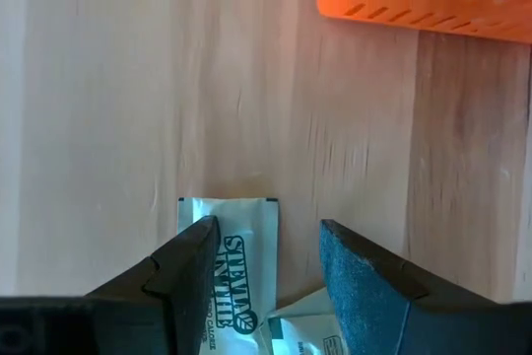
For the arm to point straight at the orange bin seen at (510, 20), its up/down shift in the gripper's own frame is seven centimetres up.
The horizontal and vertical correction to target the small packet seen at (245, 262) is one centimetre left and zero centimetres down.
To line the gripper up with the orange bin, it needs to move seven centimetres right.
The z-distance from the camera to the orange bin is ten centimetres.
